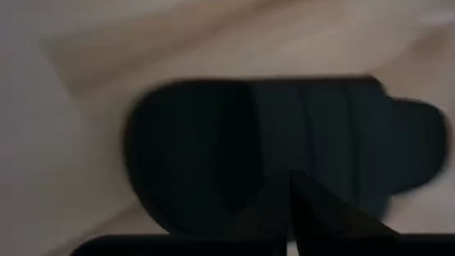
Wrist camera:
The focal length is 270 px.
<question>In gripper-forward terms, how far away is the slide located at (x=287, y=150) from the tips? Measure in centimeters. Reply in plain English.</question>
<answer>Along the tool axis, the slide located at (x=287, y=150) sits beyond the tool tip by 3.8 cm.</answer>
